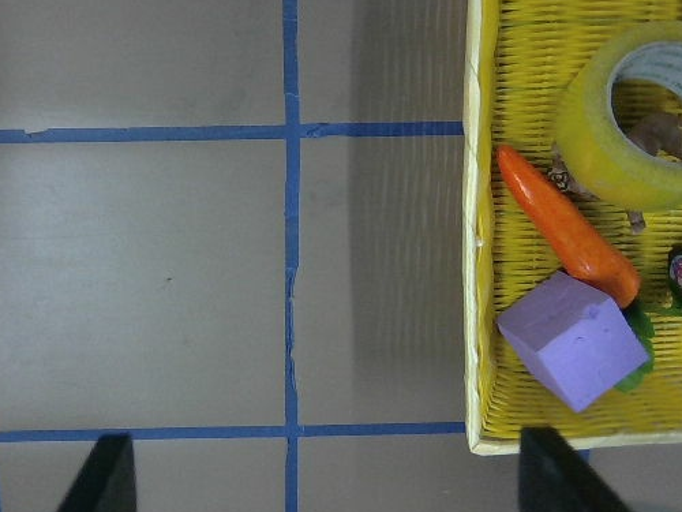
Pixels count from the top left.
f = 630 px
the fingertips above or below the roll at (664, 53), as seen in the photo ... Below
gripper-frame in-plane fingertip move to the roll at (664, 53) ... Right by 9.0 inches and up by 5.3 inches
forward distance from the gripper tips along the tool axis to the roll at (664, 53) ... 9.9 inches
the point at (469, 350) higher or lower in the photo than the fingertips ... Higher
